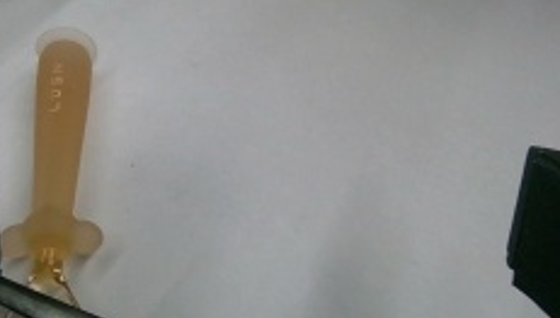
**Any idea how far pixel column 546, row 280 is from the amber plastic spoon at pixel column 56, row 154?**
123 millimetres

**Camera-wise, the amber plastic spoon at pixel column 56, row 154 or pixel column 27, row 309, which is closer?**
Pixel column 27, row 309

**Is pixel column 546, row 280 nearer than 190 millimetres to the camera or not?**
Yes

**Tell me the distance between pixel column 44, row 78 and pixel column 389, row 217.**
117 millimetres

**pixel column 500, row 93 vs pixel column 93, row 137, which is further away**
Pixel column 500, row 93

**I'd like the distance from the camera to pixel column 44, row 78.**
160 millimetres

